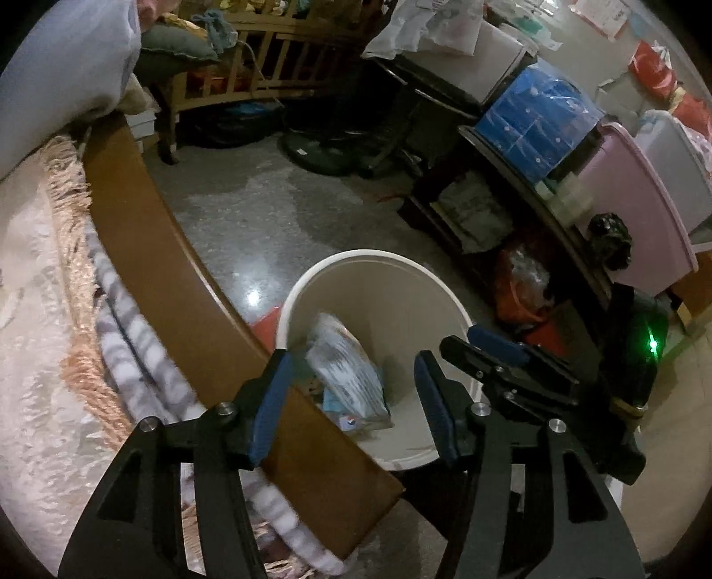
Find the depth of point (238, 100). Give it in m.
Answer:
0.758 m
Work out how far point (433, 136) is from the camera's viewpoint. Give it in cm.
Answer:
108.0 cm
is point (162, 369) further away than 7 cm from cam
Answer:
yes
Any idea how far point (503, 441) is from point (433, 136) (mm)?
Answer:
1307 mm
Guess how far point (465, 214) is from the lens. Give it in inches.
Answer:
34.1 in
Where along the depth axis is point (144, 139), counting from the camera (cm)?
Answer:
63.9 cm
